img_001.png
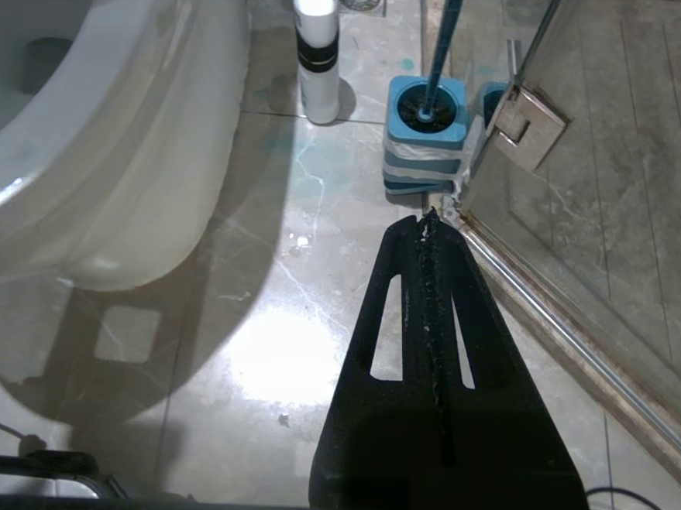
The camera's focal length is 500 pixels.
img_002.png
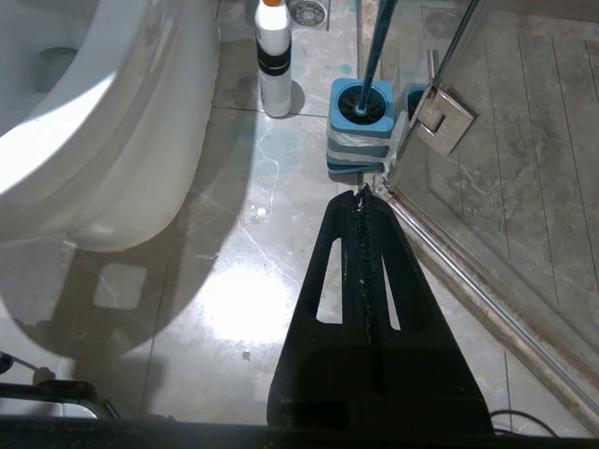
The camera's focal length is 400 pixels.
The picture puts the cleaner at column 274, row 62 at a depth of 26.1 inches.
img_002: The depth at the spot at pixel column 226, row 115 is 32.2 inches.
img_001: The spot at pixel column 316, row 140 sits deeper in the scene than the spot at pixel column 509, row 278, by 5.0 inches.
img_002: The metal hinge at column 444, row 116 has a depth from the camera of 18.8 inches.
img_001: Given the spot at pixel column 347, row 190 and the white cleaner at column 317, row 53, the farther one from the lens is the spot at pixel column 347, row 190.
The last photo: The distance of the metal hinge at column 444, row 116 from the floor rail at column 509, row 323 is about 14.5 inches.
